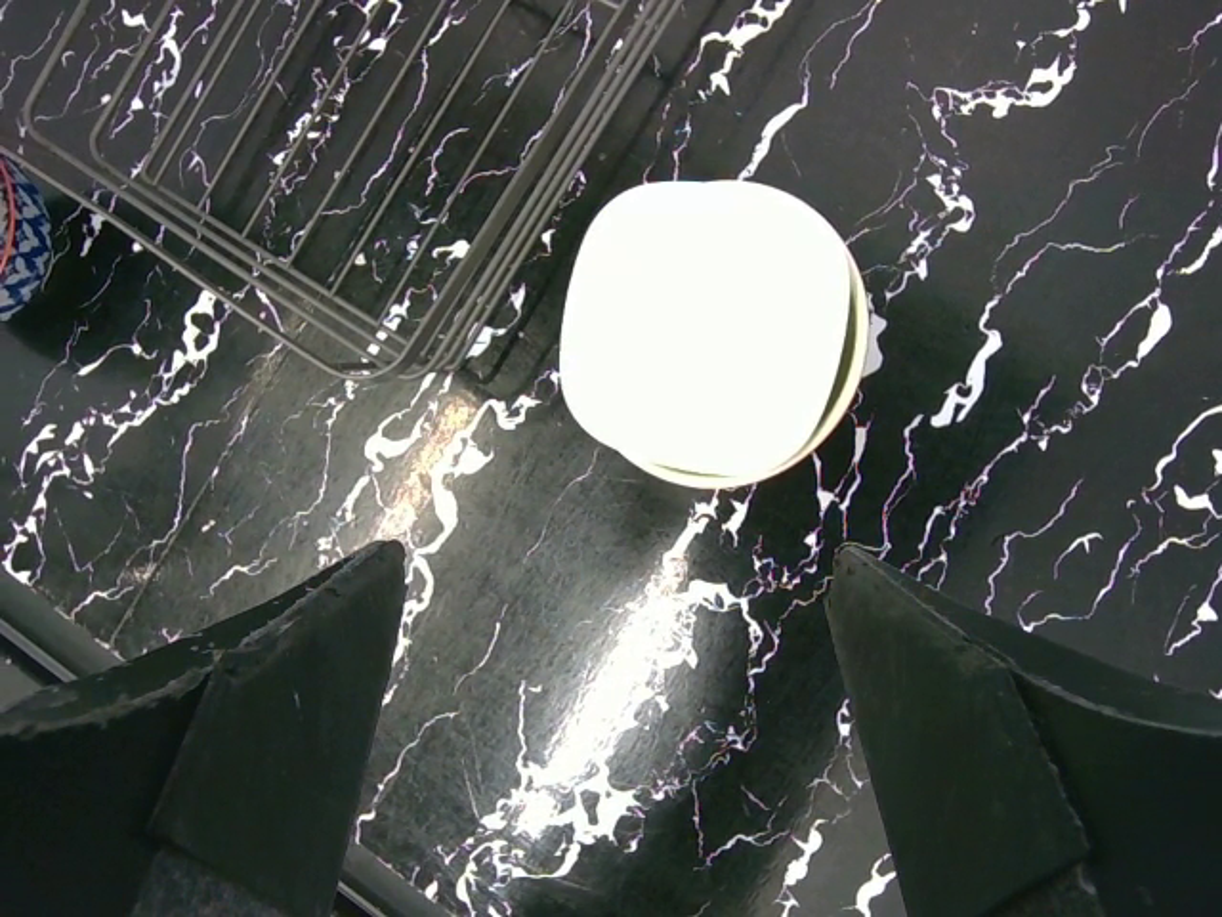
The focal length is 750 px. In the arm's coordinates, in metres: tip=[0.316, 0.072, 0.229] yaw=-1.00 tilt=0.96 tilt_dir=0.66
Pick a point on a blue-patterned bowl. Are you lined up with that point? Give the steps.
Blue-patterned bowl: at (27, 239)
Spot straight below the gripper: (678, 543)
Error right in the image ≈ -0.337 m
Error up in the image ≈ 0.162 m
Image right, in the arm's axes = (cos(yaw), sin(yaw)) = (cos(-1.00), sin(-1.00)) = (0.540, -0.841)
Image up, in the arm's axes = (-sin(yaw), cos(yaw)) = (0.841, 0.540)
Move = error right * image right + error up * image up = -0.337 * (0.540, -0.841) + 0.162 * (0.841, 0.540) = (-0.046, 0.371) m
New position = tip + move = (0.316, 0.072) + (-0.046, 0.371) = (0.270, 0.443) m
Distance to move = sqrt((-0.046)^2 + 0.371^2) = 0.374 m
Lined up (within 0.02 m)? 0.374 >= 0.02, so no
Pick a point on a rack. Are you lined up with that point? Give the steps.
Rack: at (354, 170)
Spot straight below the gripper: (678, 543)
Error right in the image ≈ -0.170 m
Error up in the image ≈ 0.200 m
Image right, in the arm's axes = (cos(yaw), sin(yaw)) = (cos(-1.00), sin(-1.00)) = (0.540, -0.841)
Image up, in the arm's axes = (-sin(yaw), cos(yaw)) = (0.841, 0.540)
Move = error right * image right + error up * image up = -0.170 * (0.540, -0.841) + 0.200 * (0.841, 0.540) = (0.076, 0.251) m
New position = tip + move = (0.316, 0.072) + (0.076, 0.251) = (0.392, 0.323) m
Distance to move = sqrt(0.076^2 + 0.251^2) = 0.262 m
Lined up (within 0.02 m)? 0.262 >= 0.02, so no
